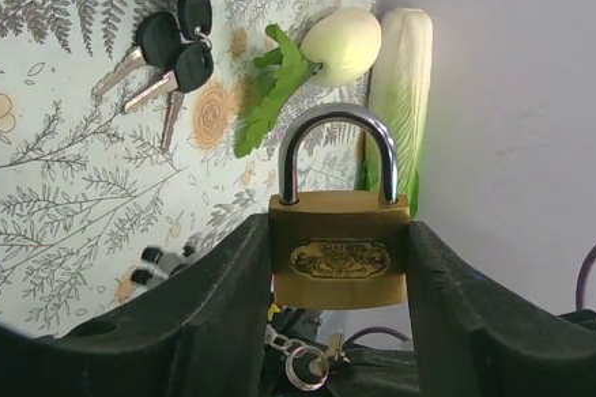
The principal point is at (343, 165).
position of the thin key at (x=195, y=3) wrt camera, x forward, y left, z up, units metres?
[0.280, 0.078, 0.085]

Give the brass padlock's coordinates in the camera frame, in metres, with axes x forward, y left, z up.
[0.139, 0.002, -0.020]

